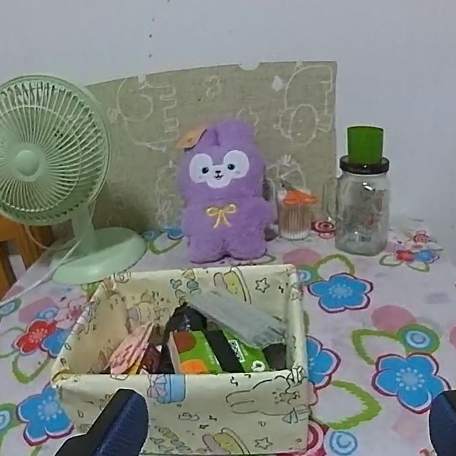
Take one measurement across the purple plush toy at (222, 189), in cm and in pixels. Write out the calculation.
Actual size ≈ 13.0 cm
Endpoints: (180, 193), (264, 187)
Apparent size = √((264 - 180)² + (193 - 187)²) = 84 px
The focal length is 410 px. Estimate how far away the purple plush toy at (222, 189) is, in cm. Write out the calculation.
Depth = focal length · actual size / apparent size = 410 · 13.0 / 84 = 63.5 cm
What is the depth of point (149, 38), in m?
0.56
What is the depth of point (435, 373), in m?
0.39
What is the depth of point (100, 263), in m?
0.59
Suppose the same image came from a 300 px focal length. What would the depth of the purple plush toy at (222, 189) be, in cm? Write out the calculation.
Depth = focal length · actual size / apparent size = 300 · 13.0 / 84 = 46.4 cm
